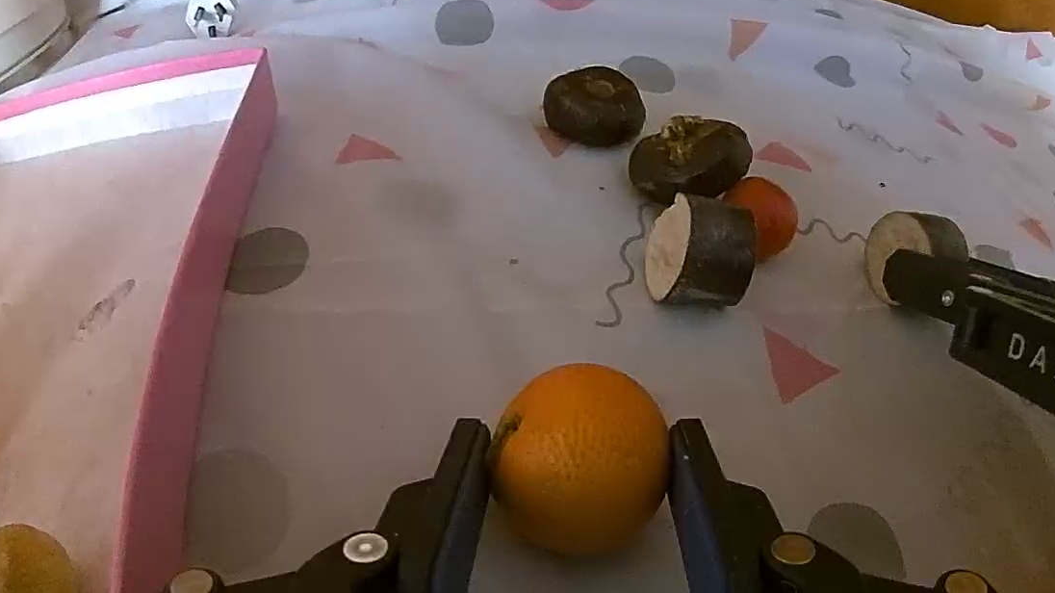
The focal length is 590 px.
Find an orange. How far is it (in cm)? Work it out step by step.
Location: (578, 452)
Endpoints: (490, 459), (668, 459)
Size in pixels = 668 - 490 = 178 px
True size ~ 3.4 cm
Depth = focal length * true size / size in pixels = 590 * 3.4 / 178 = 11.3 cm
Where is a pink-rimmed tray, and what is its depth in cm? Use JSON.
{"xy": [96, 371], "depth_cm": 12.2}
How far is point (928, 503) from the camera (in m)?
0.135
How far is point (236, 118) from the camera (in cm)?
16.4
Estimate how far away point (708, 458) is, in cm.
10.4
